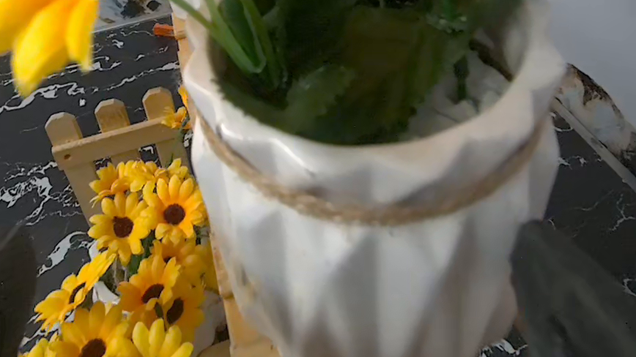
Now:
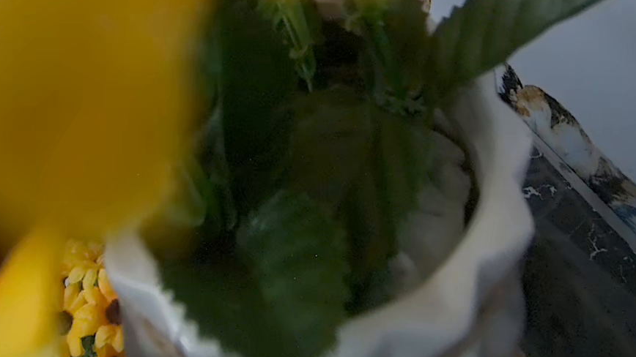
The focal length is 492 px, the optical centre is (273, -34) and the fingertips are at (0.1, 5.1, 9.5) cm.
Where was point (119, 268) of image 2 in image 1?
[189, 74]
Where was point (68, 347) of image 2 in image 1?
[129, 246]
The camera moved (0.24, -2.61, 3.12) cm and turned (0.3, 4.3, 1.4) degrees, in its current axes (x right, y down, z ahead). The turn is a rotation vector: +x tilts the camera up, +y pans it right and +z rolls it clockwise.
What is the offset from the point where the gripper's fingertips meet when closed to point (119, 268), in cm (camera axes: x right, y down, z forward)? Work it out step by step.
In image 1: (189, 74)
Lens distortion: small
Without the rotation = (189, 74) rotated by (-0.3, -4.3, -1.4) degrees = (153, 81)
Shift in y = 81 - 268 = -187 px
Pixels from centre = 81 - (-34) = 115 px
Depth = (focal length × move down - pixels from centre × move ahead) / shift = (492 × (-2.61) - 115 × 3.12) / (-187) = (-1284.12 - 358.8) / (-187) = -1642.92 / (-187) = 8.8 cm
Right of the camera ≈ -2.7 cm
Down from the camera ≈ 5.0 cm
Offset = (right, down, depth) - fingertips = (-2.7, 5.0, 8.8) - (0.1, 5.1, 9.5) = (-2.8, -0.1, -0.7) cm
If I closed now, would that point be between the fingertips? maybe
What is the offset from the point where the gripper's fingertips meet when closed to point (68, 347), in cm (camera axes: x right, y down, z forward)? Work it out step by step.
In image 1: (129, 246)
Lens distortion: small
Without the rotation = (129, 246) rotated by (-0.3, -4.3, -1.4) degrees = (95, 260)
Shift in y = 260 - 347 = -87 px
Pixels from centre = 260 - (-34) = 294 px
Depth = (focal length × move down - pixels from centre × move ahead) / shift = (492 × (-2.61) - 294 × 3.12) / (-87) = (-1284.12 - 917.28) / (-87) = -2201.4 / (-87) = 25.3 cm
Right of the camera ≈ -10.5 cm
Down from the camera ≈ 18.3 cm
Offset = (right, down, depth) - fingertips = (-10.5, 18.3, 25.3) - (0.1, 5.1, 9.5) = (-10.6, 13.2, 15.8) cm
If I closed now, would that point be between the fingertips? no
